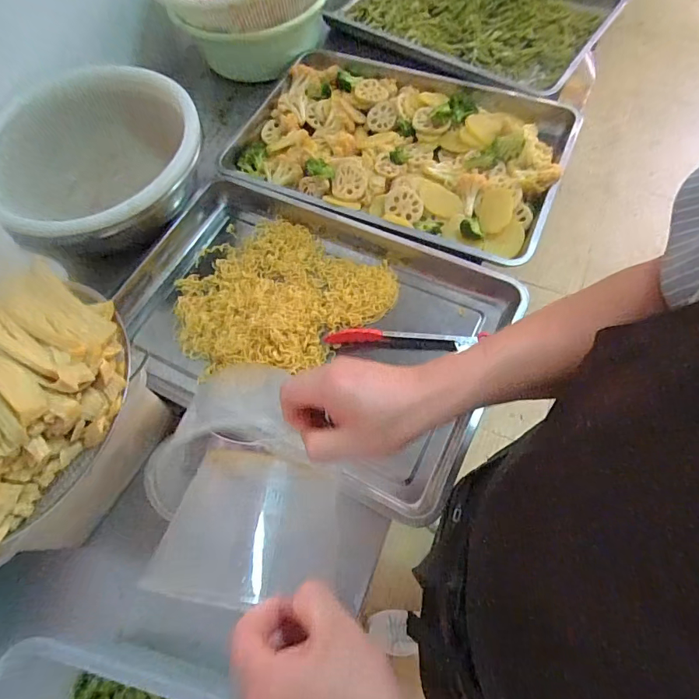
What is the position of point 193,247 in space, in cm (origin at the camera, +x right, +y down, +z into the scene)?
(-25.7, -16.9, 73.3)

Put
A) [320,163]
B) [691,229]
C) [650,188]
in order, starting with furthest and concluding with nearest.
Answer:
[650,188] > [320,163] > [691,229]

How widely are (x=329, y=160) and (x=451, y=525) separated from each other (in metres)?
0.608

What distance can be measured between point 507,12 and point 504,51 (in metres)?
0.113

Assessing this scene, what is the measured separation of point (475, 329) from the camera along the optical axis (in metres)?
0.658

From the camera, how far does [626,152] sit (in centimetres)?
152.7

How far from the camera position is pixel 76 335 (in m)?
0.423

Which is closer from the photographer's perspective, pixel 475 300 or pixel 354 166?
pixel 475 300

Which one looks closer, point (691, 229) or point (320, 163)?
point (691, 229)

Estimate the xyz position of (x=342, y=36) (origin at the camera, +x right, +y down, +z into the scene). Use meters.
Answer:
(-0.013, -0.603, 0.856)

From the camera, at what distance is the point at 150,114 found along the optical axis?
0.733 meters

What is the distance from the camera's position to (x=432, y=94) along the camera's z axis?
787 millimetres

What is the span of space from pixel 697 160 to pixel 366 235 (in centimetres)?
156.1

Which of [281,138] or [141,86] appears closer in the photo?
[141,86]

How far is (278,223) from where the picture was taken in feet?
2.446

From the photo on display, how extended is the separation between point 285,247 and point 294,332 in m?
0.161

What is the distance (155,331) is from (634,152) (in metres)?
1.662

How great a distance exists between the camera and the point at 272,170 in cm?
77.1

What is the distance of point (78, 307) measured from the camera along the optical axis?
456 millimetres

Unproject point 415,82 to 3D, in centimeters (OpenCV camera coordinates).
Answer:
(12.0, -48.6, 80.8)

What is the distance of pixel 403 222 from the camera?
68.7 cm

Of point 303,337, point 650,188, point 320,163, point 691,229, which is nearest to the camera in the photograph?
point 691,229

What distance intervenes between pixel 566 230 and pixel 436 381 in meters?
1.342
